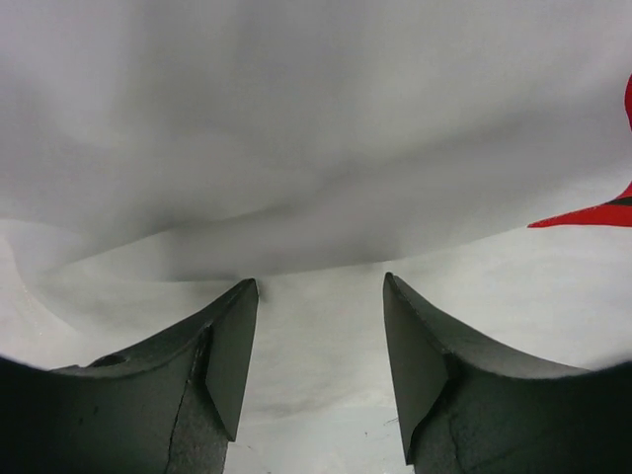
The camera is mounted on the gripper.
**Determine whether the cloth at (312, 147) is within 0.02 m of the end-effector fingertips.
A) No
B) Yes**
A)

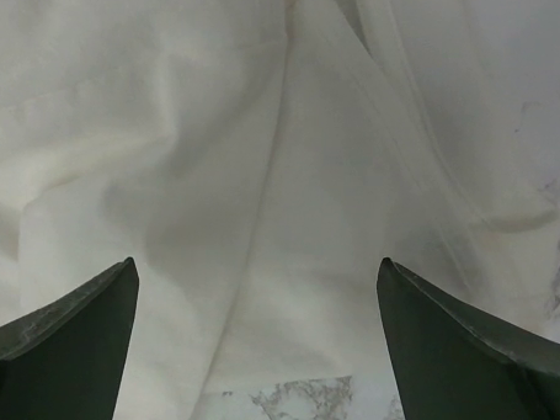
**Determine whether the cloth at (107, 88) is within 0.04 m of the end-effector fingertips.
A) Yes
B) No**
B)

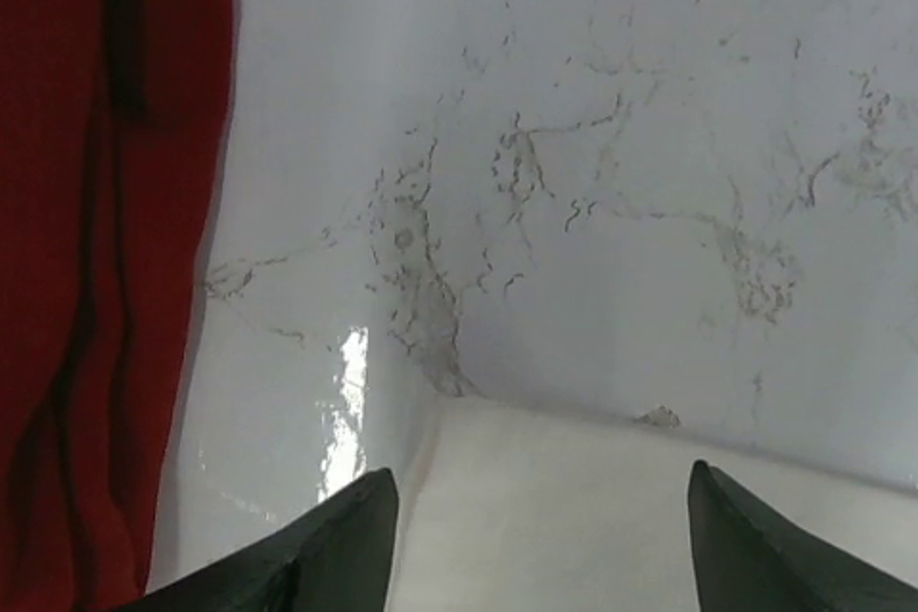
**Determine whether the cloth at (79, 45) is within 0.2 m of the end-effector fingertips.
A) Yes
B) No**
A)

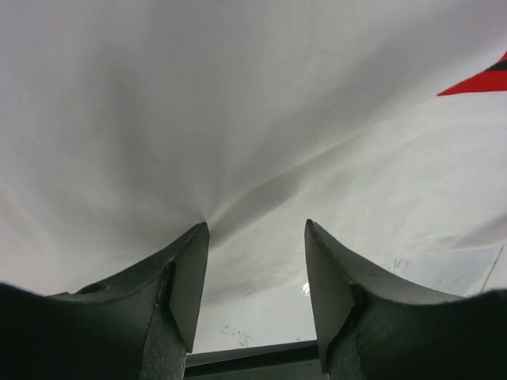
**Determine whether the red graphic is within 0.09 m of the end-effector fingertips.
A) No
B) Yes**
A)

